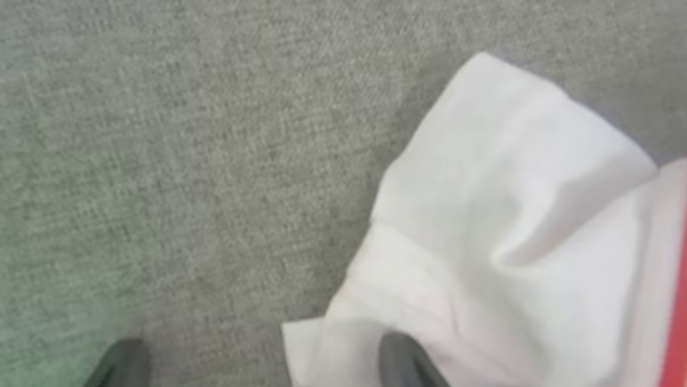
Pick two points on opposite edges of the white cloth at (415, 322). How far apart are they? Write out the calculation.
Real size ≈ 5.8 cm
Edges: (285, 343), (633, 288)
Apparent size = √((633 - 285)² + (343 - 288)²) = 352 px
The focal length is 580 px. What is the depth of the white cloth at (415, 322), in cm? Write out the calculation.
Depth = focal length × real size / apparent size = 580 × 5.8 / 352 = 9.6 cm
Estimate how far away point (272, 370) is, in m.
0.104
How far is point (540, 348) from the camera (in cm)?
9.5
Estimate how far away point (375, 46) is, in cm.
10.9
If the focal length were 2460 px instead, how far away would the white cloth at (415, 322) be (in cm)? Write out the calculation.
Depth = focal length × real size / apparent size = 2460 × 5.8 / 352 = 40.5 cm
